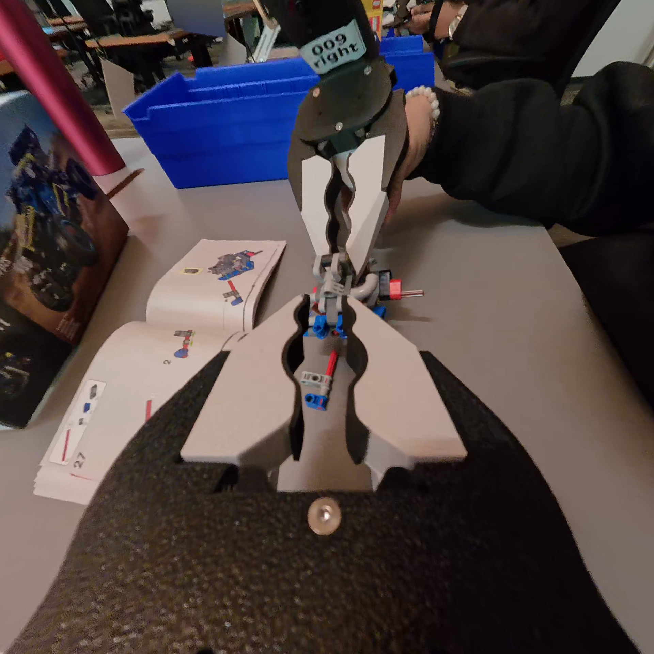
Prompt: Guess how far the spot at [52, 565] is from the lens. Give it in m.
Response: Approximately 0.151 metres.

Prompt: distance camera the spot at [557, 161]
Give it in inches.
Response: Roughly 9.3 inches.

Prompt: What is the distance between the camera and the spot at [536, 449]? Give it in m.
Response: Roughly 0.167 metres.

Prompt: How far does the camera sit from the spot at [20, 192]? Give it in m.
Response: 0.217 metres, roughly.

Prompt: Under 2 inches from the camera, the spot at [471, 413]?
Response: no

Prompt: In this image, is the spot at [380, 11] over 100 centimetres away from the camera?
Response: no

